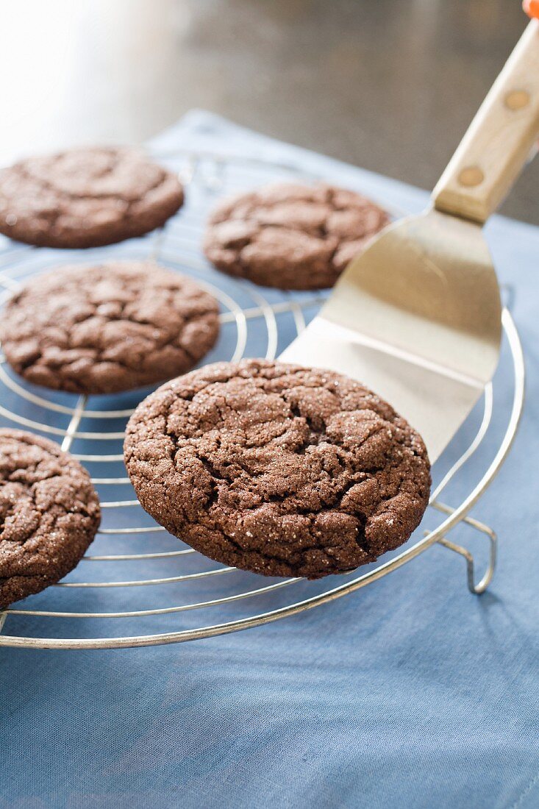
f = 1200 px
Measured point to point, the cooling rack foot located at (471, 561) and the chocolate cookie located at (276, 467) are 6.5 centimetres apart.
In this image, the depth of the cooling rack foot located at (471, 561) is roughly 34.0 centimetres.
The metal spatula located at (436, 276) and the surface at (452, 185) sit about 2.9 centimetres from each other.
